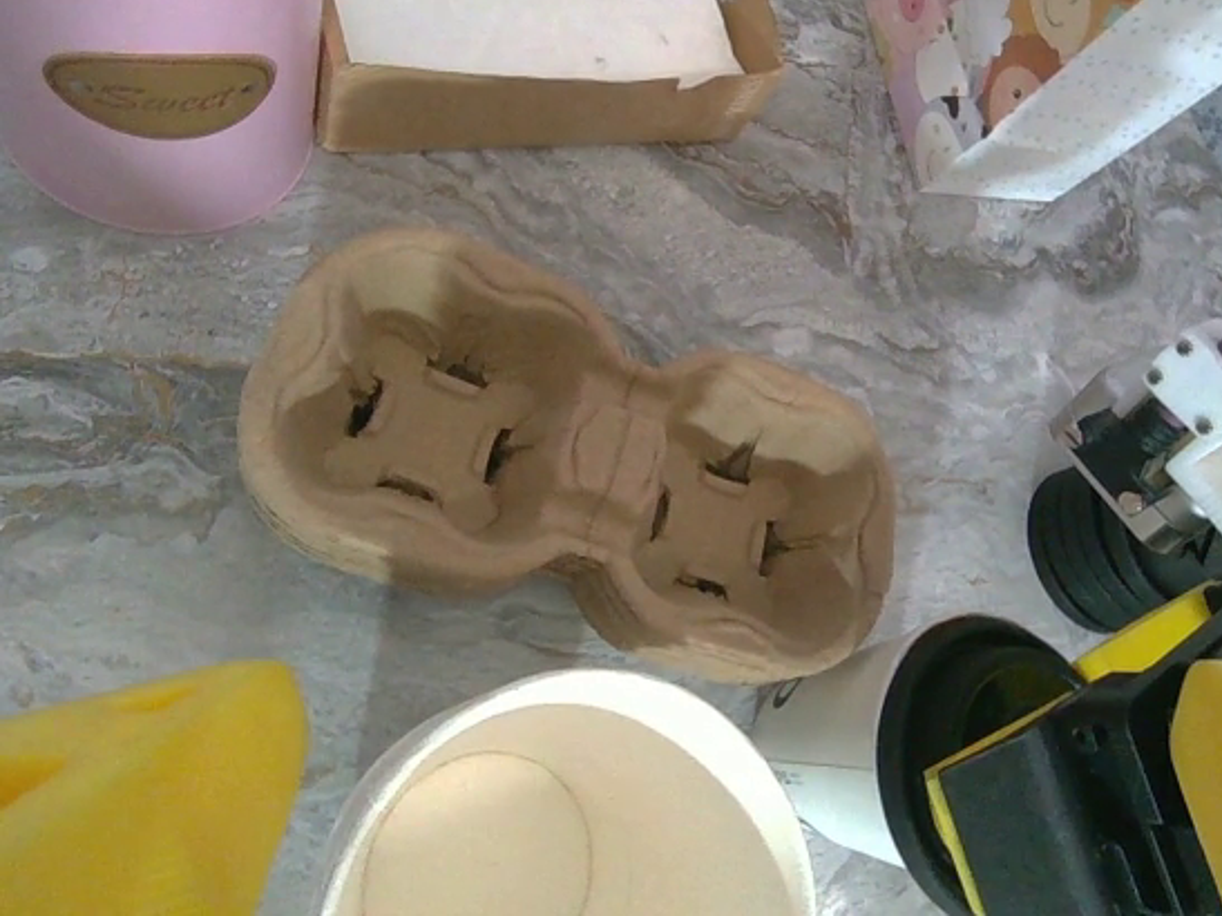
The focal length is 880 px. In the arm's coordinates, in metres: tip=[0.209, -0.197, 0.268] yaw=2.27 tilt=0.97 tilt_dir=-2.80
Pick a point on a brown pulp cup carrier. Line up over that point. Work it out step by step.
Brown pulp cup carrier: pixel (454, 430)
Going straight down, the gripper lands at: (448, 759)
Gap right in the image ~ -0.006 m
Gap up in the image ~ 0.107 m
Image right, in the arm's axes = (cos(yaw), sin(yaw)) = (cos(2.27), sin(2.27)) = (-0.644, 0.765)
Image up, in the arm's axes = (-sin(yaw), cos(yaw)) = (-0.765, -0.644)
Move = gap right * image right + gap up * image up = -0.006 * (-0.644, 0.765) + 0.107 * (-0.765, -0.644) = (-0.078, -0.073) m
Goal = tip + move = (0.209, -0.197) + (-0.078, -0.073) = (0.131, -0.270) m
Distance to move = sqrt((-0.078)**2 + (-0.073)**2) = 0.107 m
Lined up to begin with (within 0.02 m)? 0.107 >= 0.02, so no
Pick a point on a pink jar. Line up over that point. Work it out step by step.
Pink jar: pixel (161, 23)
Going straight down, the gripper lands at: (448, 759)
Gap right in the image ~ -0.107 m
Gap up in the image ~ 0.179 m
Image right, in the arm's axes = (cos(yaw), sin(yaw)) = (cos(2.27), sin(2.27)) = (-0.644, 0.765)
Image up, in the arm's axes = (-sin(yaw), cos(yaw)) = (-0.765, -0.644)
Move = gap right * image right + gap up * image up = -0.107 * (-0.644, 0.765) + 0.179 * (-0.765, -0.644) = (-0.068, -0.197) m
Goal = tip + move = (0.209, -0.197) + (-0.068, -0.197) = (0.141, -0.394) m
Distance to move = sqrt((-0.068)**2 + (-0.197)**2) = 0.208 m
Lined up to begin with (within 0.02 m)? 0.208 >= 0.02, so no
